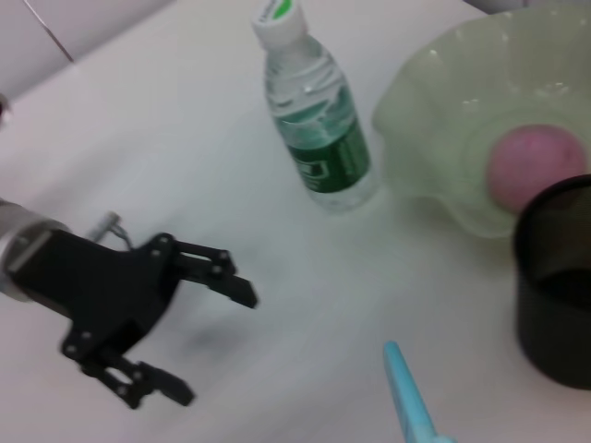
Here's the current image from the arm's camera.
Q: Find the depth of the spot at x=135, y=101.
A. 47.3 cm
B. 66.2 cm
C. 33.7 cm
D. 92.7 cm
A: B. 66.2 cm
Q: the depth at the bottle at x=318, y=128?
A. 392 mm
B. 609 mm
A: A. 392 mm
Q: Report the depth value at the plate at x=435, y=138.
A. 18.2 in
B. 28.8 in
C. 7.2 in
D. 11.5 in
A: A. 18.2 in
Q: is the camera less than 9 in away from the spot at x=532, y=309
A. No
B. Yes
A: A. No
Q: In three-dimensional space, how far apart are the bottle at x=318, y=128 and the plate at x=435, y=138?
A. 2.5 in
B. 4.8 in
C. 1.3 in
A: B. 4.8 in
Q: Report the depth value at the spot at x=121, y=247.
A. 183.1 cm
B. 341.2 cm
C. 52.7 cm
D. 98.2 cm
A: C. 52.7 cm
